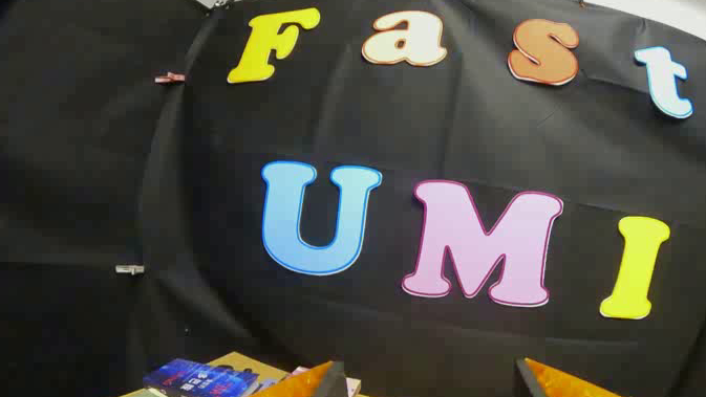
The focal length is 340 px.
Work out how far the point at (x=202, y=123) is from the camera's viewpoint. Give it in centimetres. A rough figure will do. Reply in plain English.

From the viewpoint of this photo, the point at (x=202, y=123) is 109 centimetres away.

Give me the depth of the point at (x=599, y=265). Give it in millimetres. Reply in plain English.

The camera is separated from the point at (x=599, y=265) by 646 millimetres.

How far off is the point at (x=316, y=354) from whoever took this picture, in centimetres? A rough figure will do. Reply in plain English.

From the viewpoint of this photo, the point at (x=316, y=354) is 85 centimetres away.

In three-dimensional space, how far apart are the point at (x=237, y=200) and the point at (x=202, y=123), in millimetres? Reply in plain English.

The distance of the point at (x=237, y=200) from the point at (x=202, y=123) is about 367 millimetres.

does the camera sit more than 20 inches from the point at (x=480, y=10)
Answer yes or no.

yes

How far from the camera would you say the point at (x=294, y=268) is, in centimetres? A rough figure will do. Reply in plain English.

The range from the camera to the point at (x=294, y=268) is 90 centimetres.

